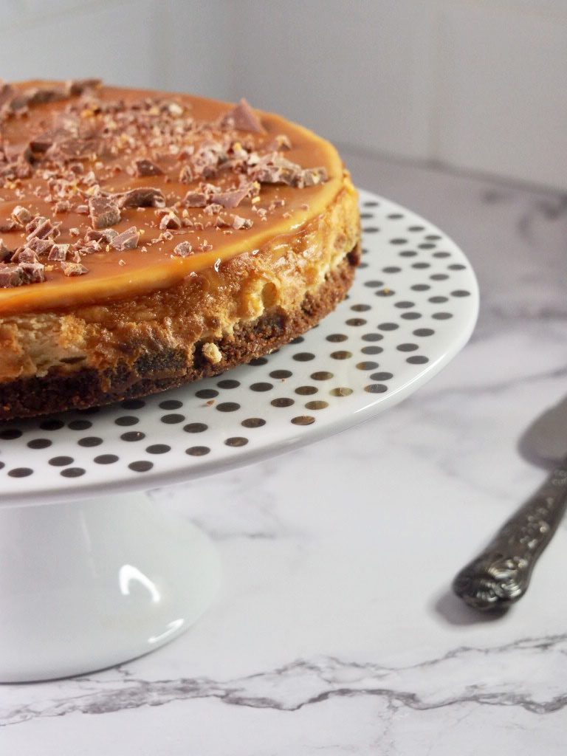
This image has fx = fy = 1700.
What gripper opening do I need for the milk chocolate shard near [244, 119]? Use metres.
0.012 m.
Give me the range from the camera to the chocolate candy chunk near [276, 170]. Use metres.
0.656 m.
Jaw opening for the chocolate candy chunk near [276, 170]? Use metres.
0.012 m.
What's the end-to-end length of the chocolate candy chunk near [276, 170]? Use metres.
0.019 m.
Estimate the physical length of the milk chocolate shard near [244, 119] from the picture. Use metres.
0.018 m.
